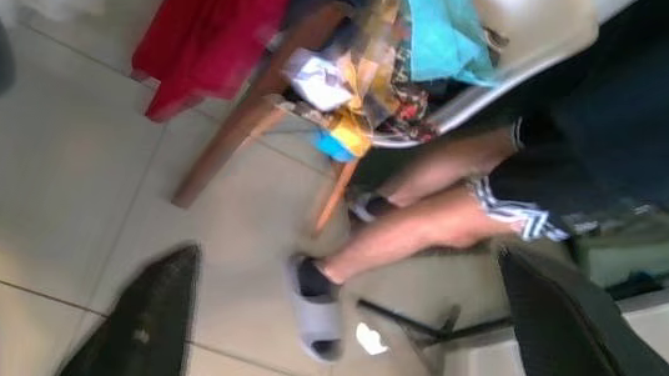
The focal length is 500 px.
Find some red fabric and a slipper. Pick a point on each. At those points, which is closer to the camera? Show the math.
Red fabric: pixel (217, 18), depth ~ 59.2 cm
Slipper: pixel (320, 315), depth ~ 105.4 cm
Depths: 59.2 < 105.4
Answer: red fabric
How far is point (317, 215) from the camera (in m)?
1.208
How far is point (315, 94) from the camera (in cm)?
83.9
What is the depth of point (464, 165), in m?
1.108
